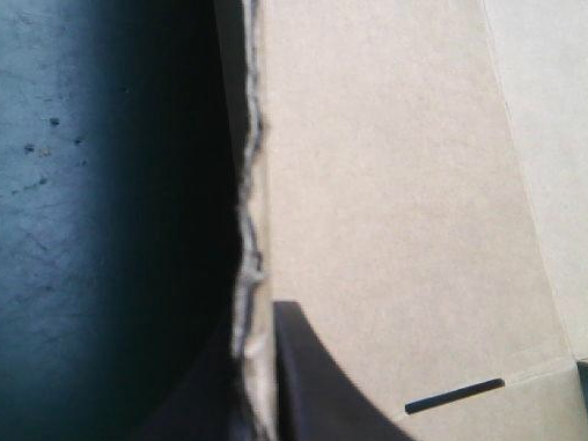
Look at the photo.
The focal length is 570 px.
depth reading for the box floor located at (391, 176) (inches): 10.3
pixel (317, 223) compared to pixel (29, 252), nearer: pixel (29, 252)
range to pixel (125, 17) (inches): 8.7
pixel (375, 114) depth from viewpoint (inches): 10.4
